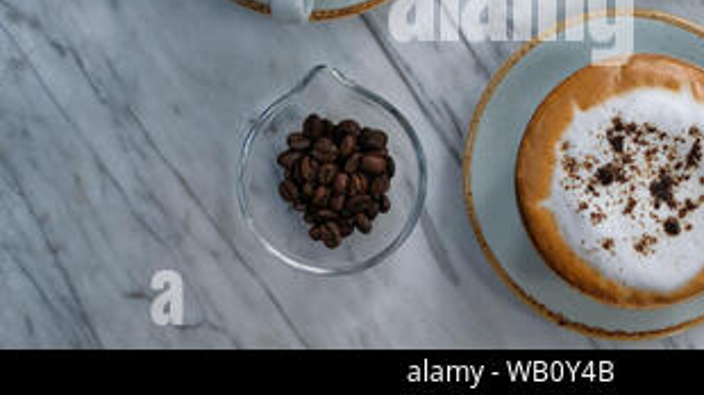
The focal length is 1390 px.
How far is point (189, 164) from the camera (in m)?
0.688
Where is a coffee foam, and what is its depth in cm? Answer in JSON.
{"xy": [641, 180], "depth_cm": 61.9}
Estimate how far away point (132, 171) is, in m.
0.688
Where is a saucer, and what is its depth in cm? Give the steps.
Location: (503, 160)
Edges: (548, 318), (657, 12)
Span in the image = sqrt((657 - 548)**2 + (318 - 12)**2) = 325 px
Actual span ~ 15.5 cm
Distance = focal length * actual span / span in the image = 1390 * 15.5 / 325 = 66.3 cm
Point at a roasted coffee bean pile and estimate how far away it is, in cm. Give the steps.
Location: (337, 178)
Edges: (325, 119), (346, 237)
Span in the image = sqrt((346 - 325)**2 + (237 - 119)**2) = 120 px
Actual span ~ 5.7 cm
Distance = focal length * actual span / span in the image = 1390 * 5.7 / 120 = 66.0 cm
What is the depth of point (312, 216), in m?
0.666
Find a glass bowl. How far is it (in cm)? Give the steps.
Location: (271, 175)
Edges: (325, 66), (330, 275)
Span in the image = sqrt((330 - 325)**2 + (275 - 66)**2) = 209 px
Actual span ~ 10.2 cm
Distance = focal length * actual span / span in the image = 1390 * 10.2 / 209 = 67.8 cm
